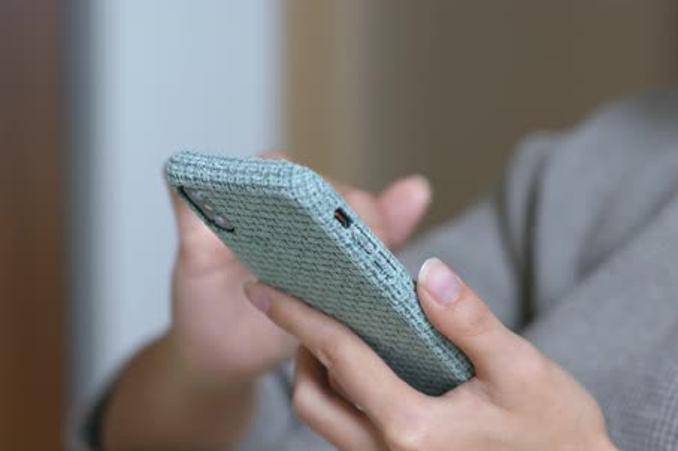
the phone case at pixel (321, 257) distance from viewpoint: 58.0 centimetres
